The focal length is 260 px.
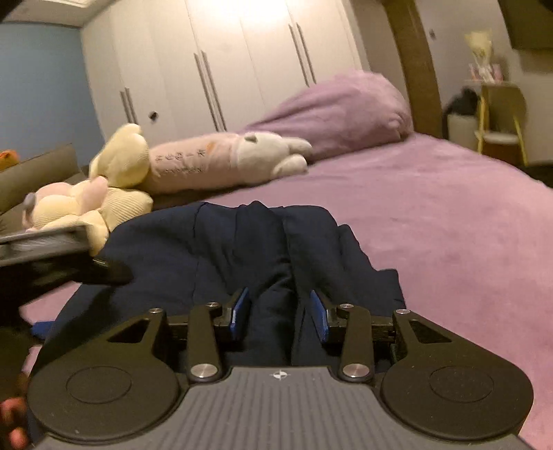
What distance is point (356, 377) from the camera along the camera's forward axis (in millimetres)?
53

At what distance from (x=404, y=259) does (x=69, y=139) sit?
2545 mm

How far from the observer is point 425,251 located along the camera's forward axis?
0.751 feet

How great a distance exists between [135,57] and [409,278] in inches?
102.54

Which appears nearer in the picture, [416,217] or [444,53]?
[416,217]

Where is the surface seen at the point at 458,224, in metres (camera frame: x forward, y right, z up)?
(0.248, 0.210, 0.013)

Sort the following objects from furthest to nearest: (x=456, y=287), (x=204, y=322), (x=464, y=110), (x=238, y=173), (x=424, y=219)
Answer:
(x=464, y=110) → (x=238, y=173) → (x=424, y=219) → (x=456, y=287) → (x=204, y=322)

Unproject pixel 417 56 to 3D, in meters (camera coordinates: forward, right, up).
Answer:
(2.300, 1.734, 2.233)

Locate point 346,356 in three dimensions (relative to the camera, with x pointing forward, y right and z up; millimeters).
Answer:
(62, 18, -33)

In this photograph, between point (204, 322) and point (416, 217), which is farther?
point (416, 217)

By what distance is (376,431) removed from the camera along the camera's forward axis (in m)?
0.036

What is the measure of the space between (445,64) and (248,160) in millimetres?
2715

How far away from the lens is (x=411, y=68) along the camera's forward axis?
2576mm

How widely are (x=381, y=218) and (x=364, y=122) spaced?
0.453m

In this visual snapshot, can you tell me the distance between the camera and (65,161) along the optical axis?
1246mm

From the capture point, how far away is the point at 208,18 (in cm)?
149.9

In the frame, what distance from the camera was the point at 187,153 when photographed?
638 millimetres

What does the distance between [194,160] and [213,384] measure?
658mm

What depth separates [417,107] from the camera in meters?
2.835

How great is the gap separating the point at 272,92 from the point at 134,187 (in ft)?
5.114

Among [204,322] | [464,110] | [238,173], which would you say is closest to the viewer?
[204,322]

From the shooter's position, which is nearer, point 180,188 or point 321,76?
point 180,188

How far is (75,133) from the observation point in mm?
1644
